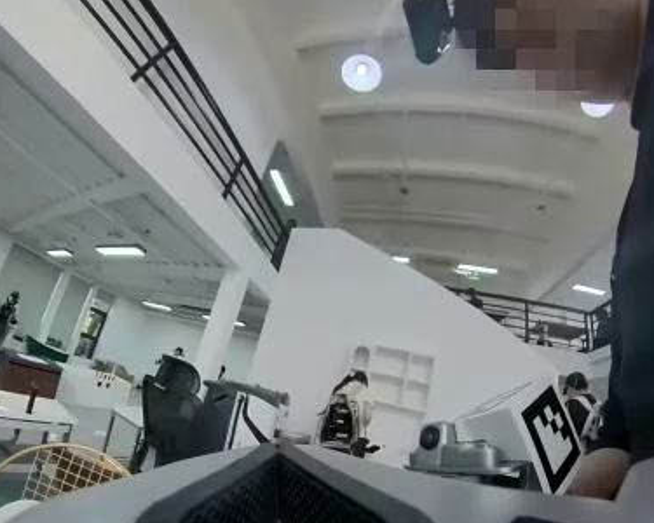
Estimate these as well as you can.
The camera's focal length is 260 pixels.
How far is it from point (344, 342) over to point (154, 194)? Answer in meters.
2.66 m

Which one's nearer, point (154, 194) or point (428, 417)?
point (154, 194)

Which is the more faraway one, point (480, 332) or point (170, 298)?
point (170, 298)

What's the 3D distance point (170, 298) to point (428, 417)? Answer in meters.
5.60 m

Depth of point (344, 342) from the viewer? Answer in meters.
3.23 m

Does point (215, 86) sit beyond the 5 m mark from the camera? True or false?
false

